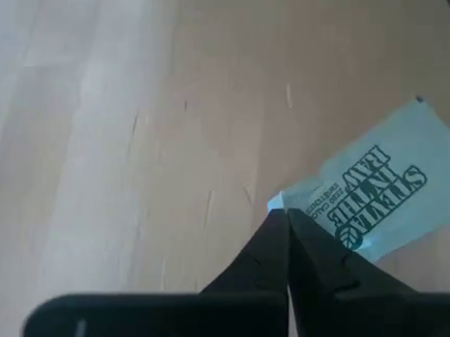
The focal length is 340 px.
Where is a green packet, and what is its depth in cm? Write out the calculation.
Position in the image: (403, 179)
Edge pixels: (348, 146), (414, 240)
Size in pixels = sqrt((414 - 348)**2 + (240 - 146)**2) = 115 px
Physical size ~ 3.5 cm
Depth = focal length * physical size / size in pixels = 340 * 3.5 / 115 = 10.3 cm
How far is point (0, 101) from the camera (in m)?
0.19
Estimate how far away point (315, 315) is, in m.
0.07
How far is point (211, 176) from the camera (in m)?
0.13
